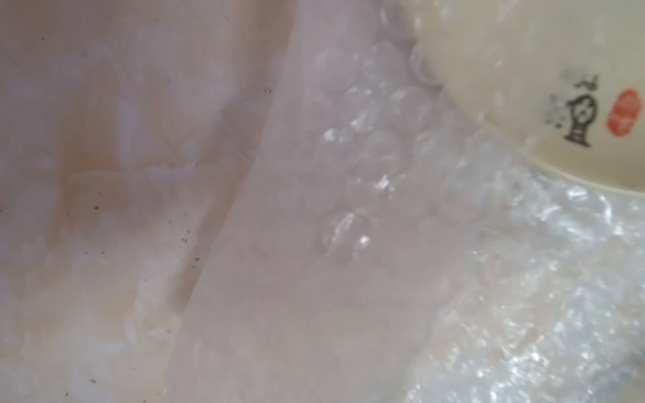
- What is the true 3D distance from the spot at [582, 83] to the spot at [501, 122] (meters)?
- about 0.022 meters
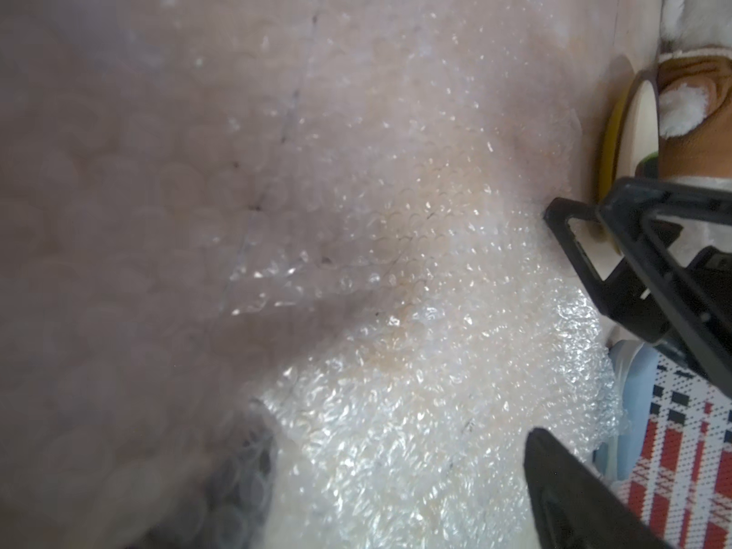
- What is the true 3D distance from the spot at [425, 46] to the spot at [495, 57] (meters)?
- about 0.050 meters
